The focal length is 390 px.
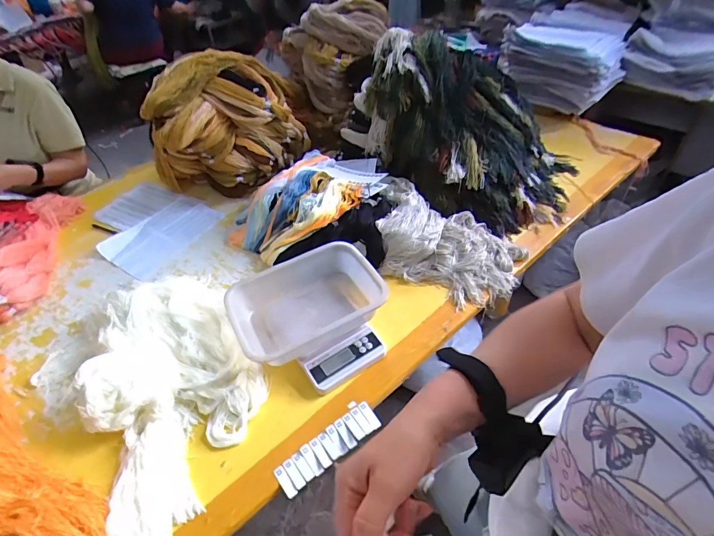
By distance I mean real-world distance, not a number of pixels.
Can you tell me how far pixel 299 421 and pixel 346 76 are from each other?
1117 millimetres

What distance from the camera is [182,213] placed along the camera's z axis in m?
1.18

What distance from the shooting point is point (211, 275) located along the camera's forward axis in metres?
0.98

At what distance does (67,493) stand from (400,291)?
0.67 metres

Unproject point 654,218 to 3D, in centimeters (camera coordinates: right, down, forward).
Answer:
(21.7, -3.6, 28.6)

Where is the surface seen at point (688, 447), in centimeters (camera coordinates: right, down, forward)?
(15.0, 8.1, 17.8)

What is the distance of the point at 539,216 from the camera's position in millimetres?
1011

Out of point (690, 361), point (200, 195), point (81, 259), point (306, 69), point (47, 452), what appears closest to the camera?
point (690, 361)

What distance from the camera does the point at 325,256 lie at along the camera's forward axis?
849mm

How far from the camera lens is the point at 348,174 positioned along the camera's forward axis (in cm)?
107.0

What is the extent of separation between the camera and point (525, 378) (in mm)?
357

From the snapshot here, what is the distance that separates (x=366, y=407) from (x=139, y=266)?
0.71m

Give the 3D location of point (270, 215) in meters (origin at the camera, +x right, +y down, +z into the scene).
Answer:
(-0.228, -0.137, 1.028)

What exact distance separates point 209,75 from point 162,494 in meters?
1.00

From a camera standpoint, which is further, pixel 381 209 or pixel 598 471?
pixel 381 209

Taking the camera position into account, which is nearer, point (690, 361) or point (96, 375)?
point (690, 361)

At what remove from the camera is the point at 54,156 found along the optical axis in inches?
52.69

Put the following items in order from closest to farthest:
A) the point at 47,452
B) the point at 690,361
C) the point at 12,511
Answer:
the point at 690,361 → the point at 12,511 → the point at 47,452

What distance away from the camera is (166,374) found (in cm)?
71.3

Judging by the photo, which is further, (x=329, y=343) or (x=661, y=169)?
(x=661, y=169)

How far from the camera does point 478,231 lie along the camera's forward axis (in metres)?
0.95

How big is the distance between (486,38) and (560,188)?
1.75m

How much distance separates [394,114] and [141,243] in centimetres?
78.4
